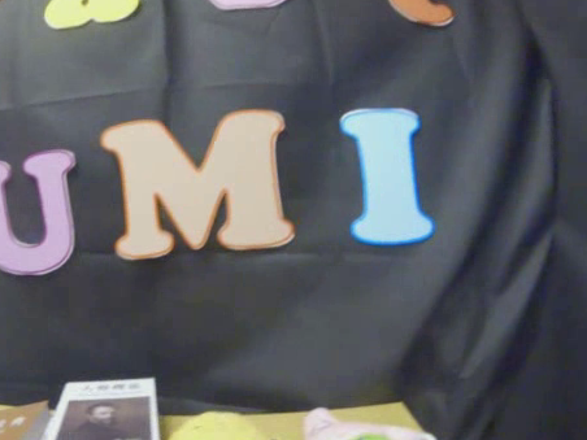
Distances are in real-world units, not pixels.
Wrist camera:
The distance separating point (273, 256) and point (107, 240) is roughly 36.9 cm.
Of point (356, 97) and point (286, 417), the lower depth value goes to point (286, 417).
Point (107, 240) appears at a camera distance of 87.4 cm.
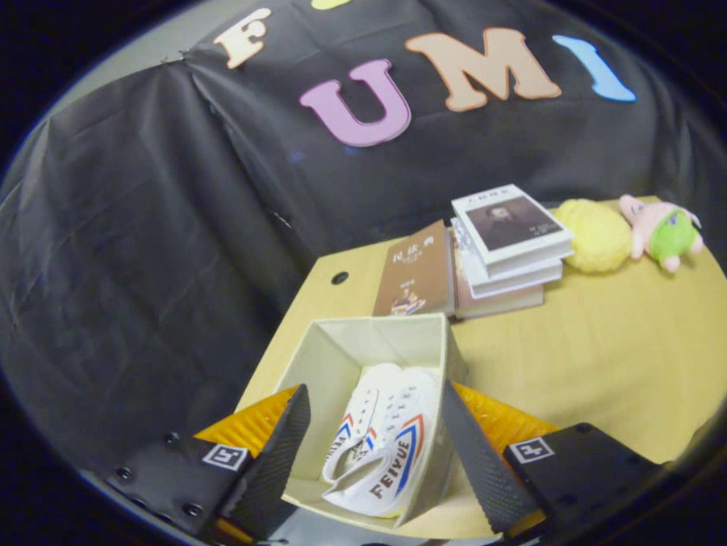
The distance separating the open storage box @ (339, 355) and point (520, 270) is roughly 33.6 cm.
Of the open storage box @ (339, 355) and point (257, 284), the lower depth value goes to the open storage box @ (339, 355).
The yellow fluffy ball @ (593, 236) appears at a camera distance of 33.2 cm.
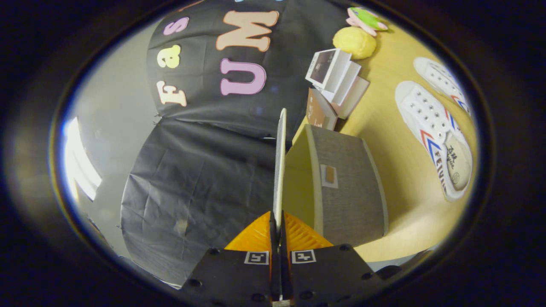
The distance separating the wooden table @ (392, 145) and point (172, 190) is roughly 120.6 cm.
Of the grey fabric storage box @ (347, 187) and point (302, 59), the lower depth value goes to the grey fabric storage box @ (347, 187).
The wooden table @ (392, 145) appears at a camera distance of 21.7 cm.
